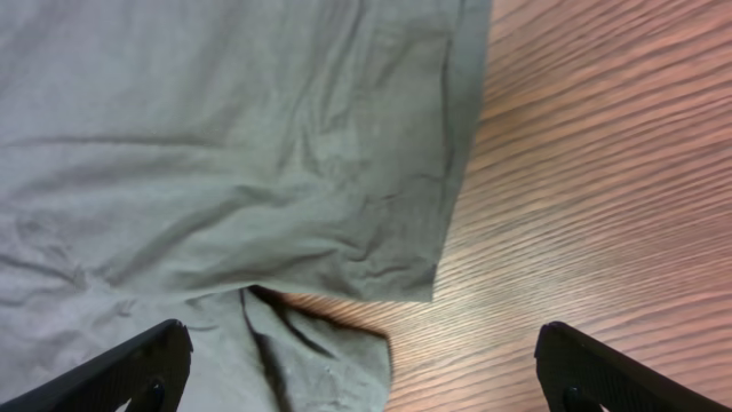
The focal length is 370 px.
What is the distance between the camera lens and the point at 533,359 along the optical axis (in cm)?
27.5

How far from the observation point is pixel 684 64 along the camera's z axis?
19.1cm

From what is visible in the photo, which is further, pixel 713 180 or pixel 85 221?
pixel 85 221

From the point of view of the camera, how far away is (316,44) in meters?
0.223

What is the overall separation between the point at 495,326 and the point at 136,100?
1.002 ft

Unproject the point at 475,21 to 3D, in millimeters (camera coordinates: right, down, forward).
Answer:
(62, -101, 203)

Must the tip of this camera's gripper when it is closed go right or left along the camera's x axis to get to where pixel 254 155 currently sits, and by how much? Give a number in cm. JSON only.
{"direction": "left", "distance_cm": 7.5}

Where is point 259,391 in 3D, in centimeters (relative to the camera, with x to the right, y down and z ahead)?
(-9.7, 17.5, 34.5)

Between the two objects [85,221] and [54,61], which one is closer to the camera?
[54,61]

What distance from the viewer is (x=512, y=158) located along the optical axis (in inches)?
8.88

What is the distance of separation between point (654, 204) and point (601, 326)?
92 mm

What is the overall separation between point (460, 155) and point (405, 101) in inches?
1.87

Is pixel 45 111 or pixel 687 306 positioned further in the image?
pixel 45 111

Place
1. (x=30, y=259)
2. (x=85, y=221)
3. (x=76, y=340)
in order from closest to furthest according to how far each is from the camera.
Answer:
1. (x=85, y=221)
2. (x=30, y=259)
3. (x=76, y=340)

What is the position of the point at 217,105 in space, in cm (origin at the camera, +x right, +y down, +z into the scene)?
(-9.8, -6.7, 25.0)

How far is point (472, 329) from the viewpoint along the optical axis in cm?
27.6

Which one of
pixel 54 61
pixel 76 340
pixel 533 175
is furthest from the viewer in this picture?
pixel 76 340

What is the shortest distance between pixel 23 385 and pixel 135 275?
9.90 inches

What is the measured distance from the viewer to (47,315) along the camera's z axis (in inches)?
14.41

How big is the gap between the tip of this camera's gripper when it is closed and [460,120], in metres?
0.165

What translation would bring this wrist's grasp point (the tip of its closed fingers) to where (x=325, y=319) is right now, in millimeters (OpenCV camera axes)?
(-30, 59, 206)

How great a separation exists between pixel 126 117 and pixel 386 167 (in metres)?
0.192

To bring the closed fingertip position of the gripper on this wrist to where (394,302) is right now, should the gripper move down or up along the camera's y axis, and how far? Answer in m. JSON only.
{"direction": "down", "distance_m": 0.039}

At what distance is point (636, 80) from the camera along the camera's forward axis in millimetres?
198

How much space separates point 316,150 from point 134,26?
14.4cm

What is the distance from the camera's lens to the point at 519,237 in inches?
9.55

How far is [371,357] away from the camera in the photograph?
30.2 centimetres
